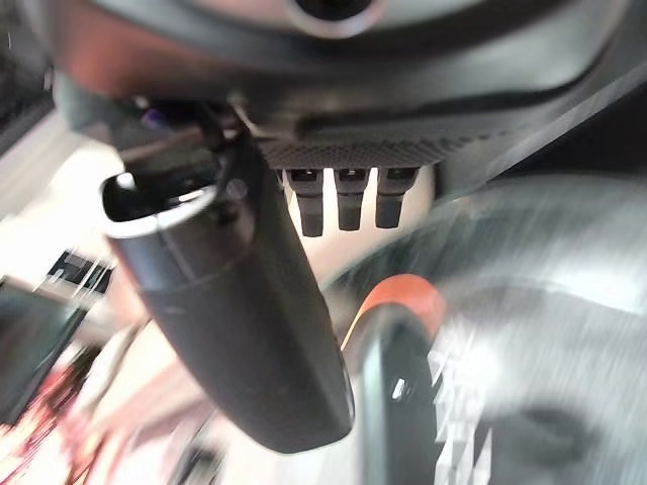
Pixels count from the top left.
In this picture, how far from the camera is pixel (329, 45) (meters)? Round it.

Roughly 0.04 m.

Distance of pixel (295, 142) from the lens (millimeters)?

Roughly 63 mm.

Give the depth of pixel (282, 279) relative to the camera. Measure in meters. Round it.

Roughly 0.06 m.

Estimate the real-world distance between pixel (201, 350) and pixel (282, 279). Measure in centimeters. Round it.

Roughly 2 cm.

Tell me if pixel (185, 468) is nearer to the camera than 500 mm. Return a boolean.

True

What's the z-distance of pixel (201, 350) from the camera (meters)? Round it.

Roughly 0.06 m.

